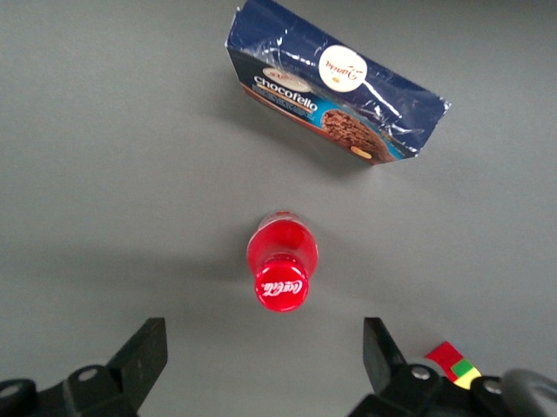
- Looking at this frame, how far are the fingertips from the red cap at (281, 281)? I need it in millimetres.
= 23
